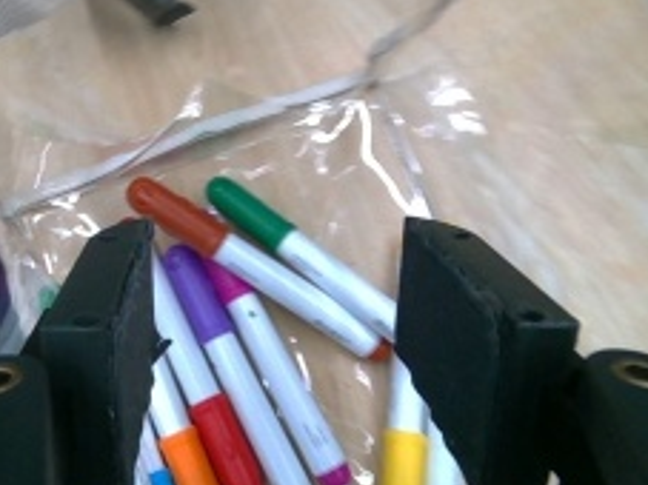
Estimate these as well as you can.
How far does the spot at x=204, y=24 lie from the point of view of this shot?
32.7 centimeters
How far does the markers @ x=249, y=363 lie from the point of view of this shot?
26.8 centimeters
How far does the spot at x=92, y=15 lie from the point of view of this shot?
31.7 centimeters
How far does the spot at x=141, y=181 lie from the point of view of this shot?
26.1 centimeters
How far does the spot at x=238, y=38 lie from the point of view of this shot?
32.7 centimeters
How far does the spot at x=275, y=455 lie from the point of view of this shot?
25.6 centimeters
